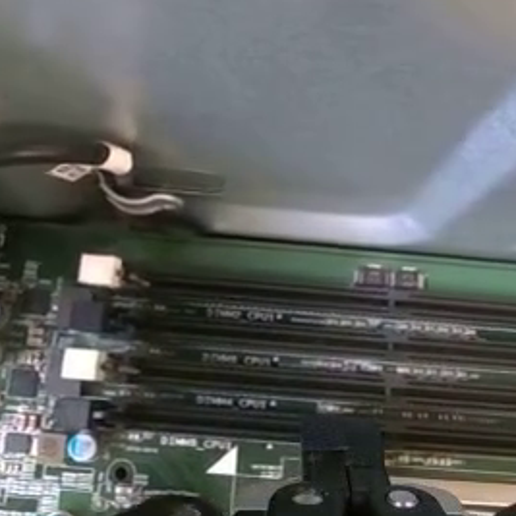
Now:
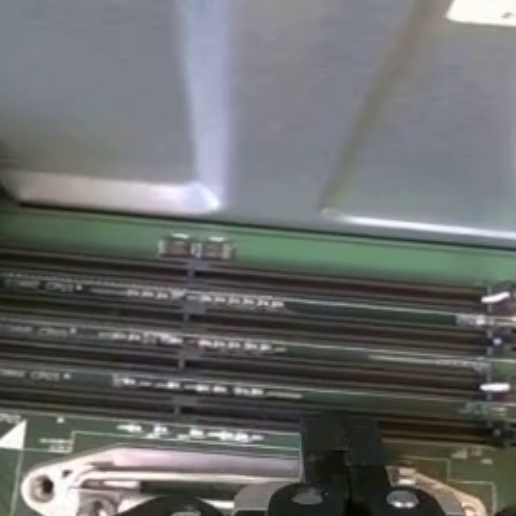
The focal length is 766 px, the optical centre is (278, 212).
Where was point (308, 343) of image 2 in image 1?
[502, 369]
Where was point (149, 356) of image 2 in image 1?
[352, 384]
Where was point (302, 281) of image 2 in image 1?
[495, 310]
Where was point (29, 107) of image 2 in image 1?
[289, 152]
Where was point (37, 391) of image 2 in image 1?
[246, 418]
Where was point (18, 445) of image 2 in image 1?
[231, 471]
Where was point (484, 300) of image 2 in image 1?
out of view
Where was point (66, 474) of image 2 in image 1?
hidden
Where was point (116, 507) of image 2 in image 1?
out of view
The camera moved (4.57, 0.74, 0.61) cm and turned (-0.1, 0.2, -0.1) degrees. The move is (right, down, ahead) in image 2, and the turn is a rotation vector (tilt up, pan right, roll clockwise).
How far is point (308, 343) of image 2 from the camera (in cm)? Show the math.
Same point in image 1: (502, 369)
Lens distortion: small
Without the rotation = (502, 369) rotated by (0.1, -0.2, 0.1) degrees = (499, 368)
Shift in x = 499 - 308 = 191 px
Pixels from centre = 499 - 278 = 221 px
Depth = (focal length * move right - pixels from centre * move ahead) / shift = (766 * 4.57 - 221 * 0.61) / 191 = (3500.62 - 134.81) / 191 = 3365.81 / 191 = 17.6 cm
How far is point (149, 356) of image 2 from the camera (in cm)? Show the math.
Same point in image 1: (352, 384)
Lens distortion: small
Without the rotation = (352, 384) rotated by (0.1, -0.2, 0.1) degrees = (349, 383)
Shift in x = 349 - 149 = 200 px
Pixels from centre = 349 - 278 = 71 px
Depth = (focal length * move right - pixels from centre * move ahead) / shift = (766 * 4.57 - 71 * 0.61) / 200 = (3500.62 - 43.31) / 200 = 3457.31 / 200 = 17.3 cm
